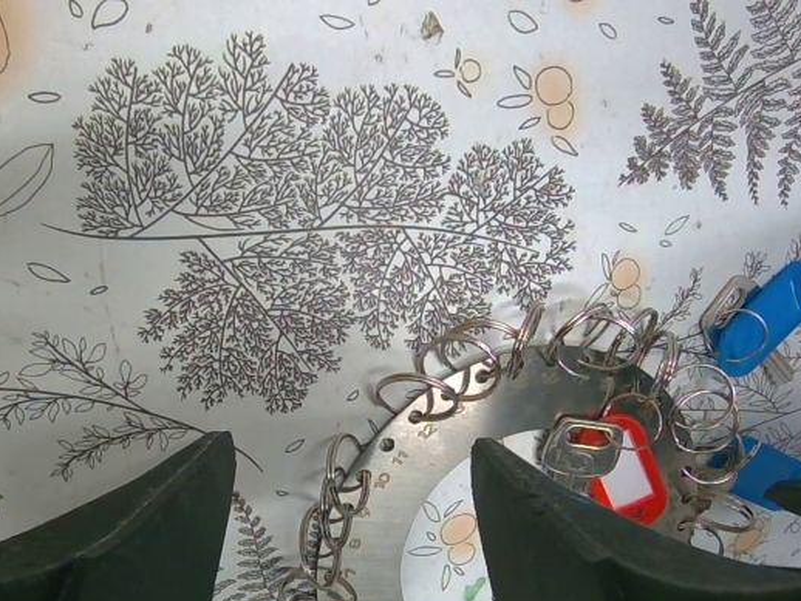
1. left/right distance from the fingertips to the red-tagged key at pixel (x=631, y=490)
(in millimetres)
From here, 94 mm to the right.
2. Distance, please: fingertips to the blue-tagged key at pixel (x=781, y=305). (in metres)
About 0.158 m from the blue-tagged key at pixel (x=781, y=305).
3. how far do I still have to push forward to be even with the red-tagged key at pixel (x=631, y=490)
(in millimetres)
19 mm in the pointing direction.
